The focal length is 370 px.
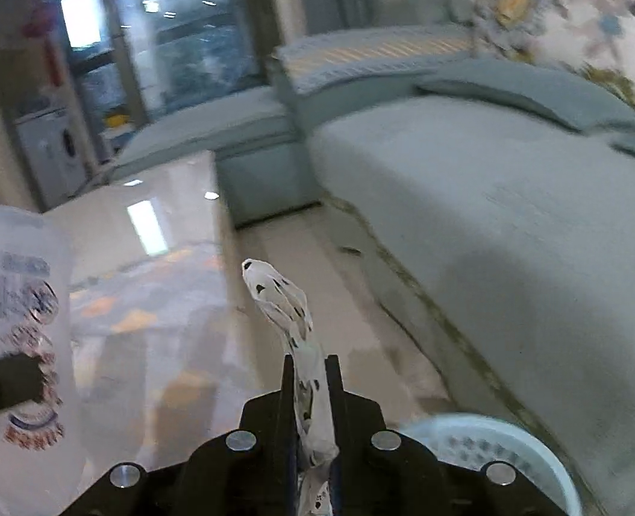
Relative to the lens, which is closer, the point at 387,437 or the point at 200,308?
the point at 387,437

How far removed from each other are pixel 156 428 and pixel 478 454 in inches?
14.59

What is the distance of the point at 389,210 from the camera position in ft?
2.271

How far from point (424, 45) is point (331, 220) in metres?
0.664

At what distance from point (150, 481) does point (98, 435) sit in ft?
0.940

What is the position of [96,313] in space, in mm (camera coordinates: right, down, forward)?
(-298, 71, 434)

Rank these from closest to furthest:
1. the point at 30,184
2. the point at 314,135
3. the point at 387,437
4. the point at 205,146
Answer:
the point at 387,437 → the point at 314,135 → the point at 205,146 → the point at 30,184

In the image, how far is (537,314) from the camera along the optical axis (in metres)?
0.352

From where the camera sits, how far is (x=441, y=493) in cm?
6.1

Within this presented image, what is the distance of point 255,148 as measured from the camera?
4.040ft

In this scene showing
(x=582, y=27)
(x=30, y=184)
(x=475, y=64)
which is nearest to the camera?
(x=582, y=27)

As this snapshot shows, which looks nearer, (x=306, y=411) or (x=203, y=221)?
(x=306, y=411)

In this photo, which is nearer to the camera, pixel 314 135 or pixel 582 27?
pixel 582 27

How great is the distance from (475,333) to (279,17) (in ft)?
7.383

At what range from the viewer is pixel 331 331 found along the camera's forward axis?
0.906m

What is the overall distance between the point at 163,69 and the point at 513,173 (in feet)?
7.734

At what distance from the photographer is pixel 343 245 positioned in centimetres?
112.0

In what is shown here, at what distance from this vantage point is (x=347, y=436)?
0.082 meters

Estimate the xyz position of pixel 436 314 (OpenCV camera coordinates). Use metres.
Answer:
(0.206, 0.096, 0.616)

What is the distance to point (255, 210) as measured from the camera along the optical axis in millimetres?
1385

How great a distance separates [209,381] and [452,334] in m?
0.415

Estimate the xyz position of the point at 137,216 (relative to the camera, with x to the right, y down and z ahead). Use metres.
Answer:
(-0.383, -0.093, 0.722)

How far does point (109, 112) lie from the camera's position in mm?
2949
